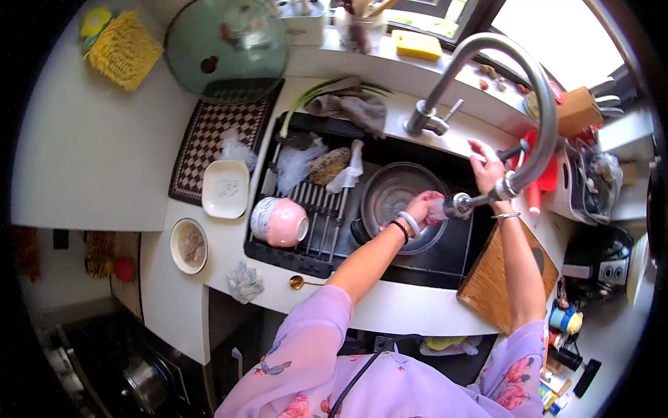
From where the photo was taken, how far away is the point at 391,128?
487mm

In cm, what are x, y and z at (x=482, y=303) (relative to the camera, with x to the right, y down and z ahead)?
(37.6, 24.2, 43.1)

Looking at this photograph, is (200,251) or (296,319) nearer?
(296,319)

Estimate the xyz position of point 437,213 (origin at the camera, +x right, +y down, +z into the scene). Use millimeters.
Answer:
(233, 5, 469)

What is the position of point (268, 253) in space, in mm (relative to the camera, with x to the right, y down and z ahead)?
(-170, 102, 488)

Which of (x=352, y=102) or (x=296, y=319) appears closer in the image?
(x=296, y=319)

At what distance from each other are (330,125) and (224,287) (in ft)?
1.65

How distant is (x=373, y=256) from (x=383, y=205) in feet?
1.14

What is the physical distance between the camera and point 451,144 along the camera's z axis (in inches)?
20.39

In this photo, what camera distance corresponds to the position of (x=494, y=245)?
17.56 inches

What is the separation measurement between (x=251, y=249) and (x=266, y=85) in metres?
0.47

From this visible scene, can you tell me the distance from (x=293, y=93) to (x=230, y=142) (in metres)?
0.21

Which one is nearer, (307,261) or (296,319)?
(296,319)

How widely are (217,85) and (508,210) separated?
0.97m

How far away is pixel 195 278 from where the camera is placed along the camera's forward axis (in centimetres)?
48.7

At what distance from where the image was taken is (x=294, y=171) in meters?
0.55

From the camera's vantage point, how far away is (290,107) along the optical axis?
0.50 metres

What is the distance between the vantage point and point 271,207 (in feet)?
1.57

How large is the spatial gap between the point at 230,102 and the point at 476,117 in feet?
2.37

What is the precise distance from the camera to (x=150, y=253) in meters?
0.52

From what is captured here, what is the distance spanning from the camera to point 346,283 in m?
0.32
